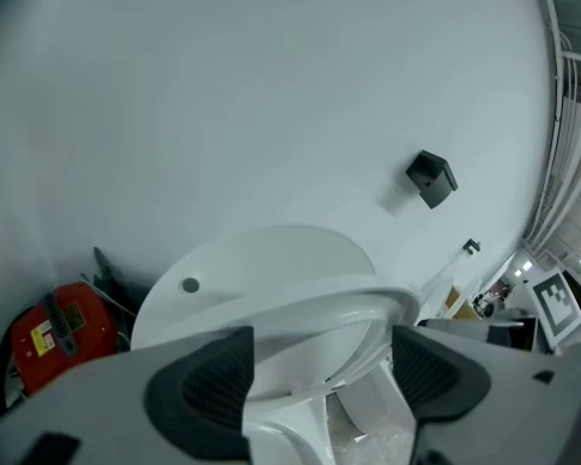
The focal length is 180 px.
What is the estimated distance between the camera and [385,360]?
0.60m

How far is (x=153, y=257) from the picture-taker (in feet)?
1.57

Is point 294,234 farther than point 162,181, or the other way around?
point 162,181

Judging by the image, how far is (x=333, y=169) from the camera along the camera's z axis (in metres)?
0.46

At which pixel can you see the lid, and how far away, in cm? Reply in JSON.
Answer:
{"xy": [261, 267], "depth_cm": 17.9}

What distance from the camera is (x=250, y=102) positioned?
33.1 cm

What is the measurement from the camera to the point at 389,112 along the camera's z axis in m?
0.39

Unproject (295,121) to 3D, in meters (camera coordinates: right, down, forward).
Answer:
(0.005, -0.247, 0.372)

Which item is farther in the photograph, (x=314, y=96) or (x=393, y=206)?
(x=393, y=206)

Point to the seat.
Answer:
(333, 303)

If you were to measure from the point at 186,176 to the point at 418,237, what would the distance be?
0.95 meters

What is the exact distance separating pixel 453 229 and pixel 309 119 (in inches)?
41.25

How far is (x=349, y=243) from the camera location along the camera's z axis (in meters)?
0.20

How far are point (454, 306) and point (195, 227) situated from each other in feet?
6.09

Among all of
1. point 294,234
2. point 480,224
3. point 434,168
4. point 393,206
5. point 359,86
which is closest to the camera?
point 294,234

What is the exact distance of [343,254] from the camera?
8.17 inches

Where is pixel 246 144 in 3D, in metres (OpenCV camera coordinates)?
(-0.100, -0.193, 0.380)

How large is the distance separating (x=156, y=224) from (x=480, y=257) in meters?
2.67

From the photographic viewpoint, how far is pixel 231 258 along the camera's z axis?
0.16 meters
